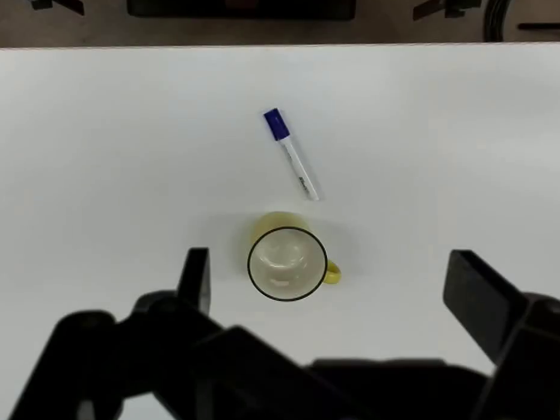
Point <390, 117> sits 58 centimeters from the camera.
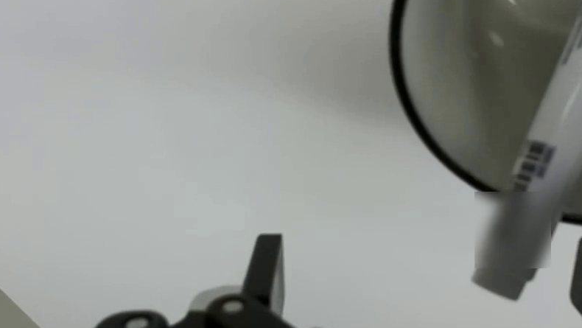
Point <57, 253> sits 50 centimeters from the camera.
